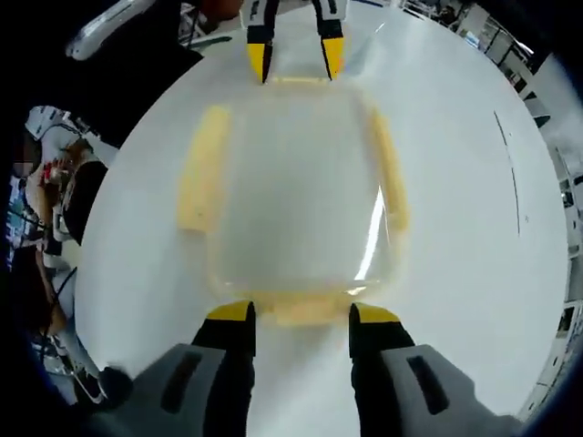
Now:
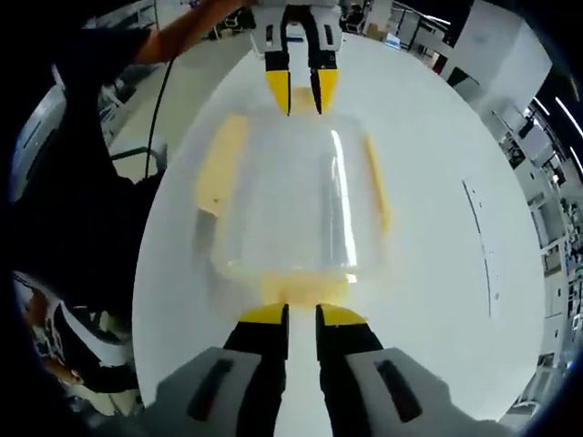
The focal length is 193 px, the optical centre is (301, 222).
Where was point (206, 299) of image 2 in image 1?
[242, 65]
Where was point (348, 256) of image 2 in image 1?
[363, 67]
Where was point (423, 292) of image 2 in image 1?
[434, 118]
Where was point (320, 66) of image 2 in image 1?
moved
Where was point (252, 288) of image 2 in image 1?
[281, 62]
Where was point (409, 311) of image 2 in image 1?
[416, 119]
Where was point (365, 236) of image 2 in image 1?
[381, 67]
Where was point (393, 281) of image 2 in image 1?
[400, 93]
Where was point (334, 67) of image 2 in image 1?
moved
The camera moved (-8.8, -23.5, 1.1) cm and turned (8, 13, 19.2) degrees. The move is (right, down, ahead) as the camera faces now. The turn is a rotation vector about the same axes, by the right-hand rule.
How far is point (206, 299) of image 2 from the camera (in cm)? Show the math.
In image 1: (242, 65)
Lens distortion: too large to triangulate
Depth ≈ 18.2 cm
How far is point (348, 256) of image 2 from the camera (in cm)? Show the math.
In image 1: (363, 67)
Lens distortion: too large to triangulate
Depth ≈ 21.9 cm
